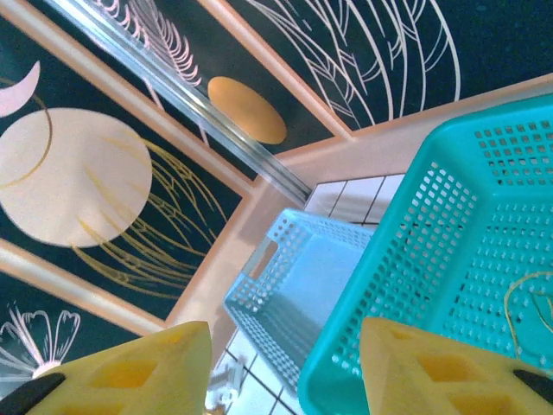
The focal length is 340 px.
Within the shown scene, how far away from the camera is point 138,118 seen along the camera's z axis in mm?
664

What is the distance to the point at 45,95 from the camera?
590mm

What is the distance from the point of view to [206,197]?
731 mm

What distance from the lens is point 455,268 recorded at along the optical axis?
38.7cm

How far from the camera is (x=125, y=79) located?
25.61 inches

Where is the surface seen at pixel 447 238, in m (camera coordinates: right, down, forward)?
(0.197, 0.031, 0.391)

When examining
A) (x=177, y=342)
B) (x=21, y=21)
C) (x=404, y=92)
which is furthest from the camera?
(x=21, y=21)

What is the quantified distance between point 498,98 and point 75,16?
677 mm

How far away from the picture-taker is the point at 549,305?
299mm

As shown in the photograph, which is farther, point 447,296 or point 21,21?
point 21,21

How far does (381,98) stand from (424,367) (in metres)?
0.436

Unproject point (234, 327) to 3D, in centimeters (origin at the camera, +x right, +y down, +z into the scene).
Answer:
(-8.6, 24.0, 70.4)

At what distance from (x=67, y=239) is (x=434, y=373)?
674 millimetres

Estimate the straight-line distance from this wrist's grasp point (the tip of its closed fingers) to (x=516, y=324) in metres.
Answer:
0.319

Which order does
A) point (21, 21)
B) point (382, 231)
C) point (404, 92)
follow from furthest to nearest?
1. point (21, 21)
2. point (404, 92)
3. point (382, 231)

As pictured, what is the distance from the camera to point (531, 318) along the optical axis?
0.306 m

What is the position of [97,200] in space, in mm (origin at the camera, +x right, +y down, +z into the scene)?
(-333, -20, 631)

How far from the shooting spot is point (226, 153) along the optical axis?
75.2cm

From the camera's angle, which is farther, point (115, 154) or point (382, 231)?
point (115, 154)

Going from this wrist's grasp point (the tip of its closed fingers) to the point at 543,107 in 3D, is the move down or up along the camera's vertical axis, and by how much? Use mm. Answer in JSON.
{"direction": "up", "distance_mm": 127}

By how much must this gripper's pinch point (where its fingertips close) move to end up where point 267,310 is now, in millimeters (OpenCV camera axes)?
(-18, 147, 530)

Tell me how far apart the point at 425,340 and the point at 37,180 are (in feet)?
2.241

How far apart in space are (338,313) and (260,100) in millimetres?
402

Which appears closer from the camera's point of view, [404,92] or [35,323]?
[404,92]

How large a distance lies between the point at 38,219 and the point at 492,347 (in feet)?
2.234

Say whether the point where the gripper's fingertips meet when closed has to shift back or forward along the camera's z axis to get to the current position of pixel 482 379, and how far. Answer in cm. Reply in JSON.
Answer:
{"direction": "back", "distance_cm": 3.2}

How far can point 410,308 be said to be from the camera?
369 mm
